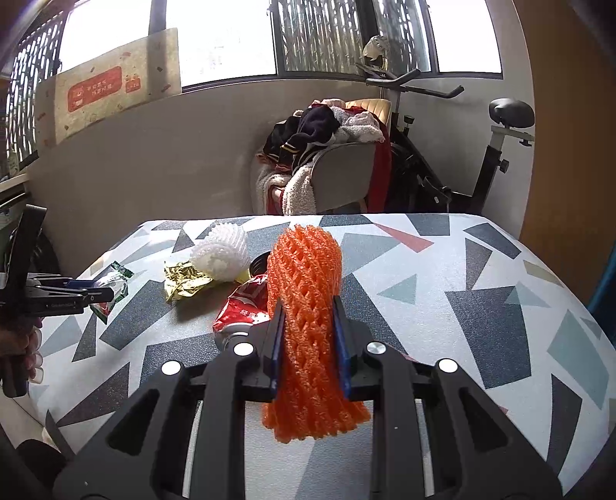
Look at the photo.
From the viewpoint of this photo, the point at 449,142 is one hundred three centimetres away.
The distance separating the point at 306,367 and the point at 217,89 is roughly one hundred thirty centimetres.
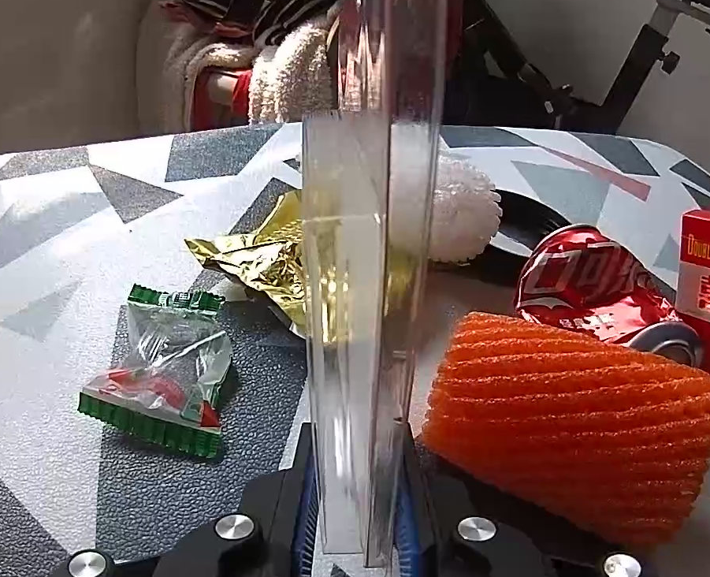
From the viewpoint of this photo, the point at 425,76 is six centimetres away.
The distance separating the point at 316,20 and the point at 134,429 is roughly seventy-three centimetres.
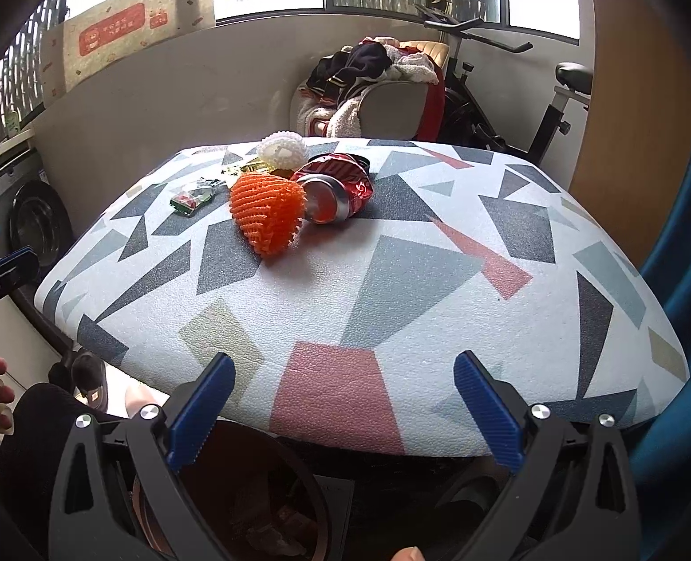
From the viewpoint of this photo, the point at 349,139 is fifty-six centimetres away.
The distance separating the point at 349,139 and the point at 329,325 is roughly fifty centimetres.
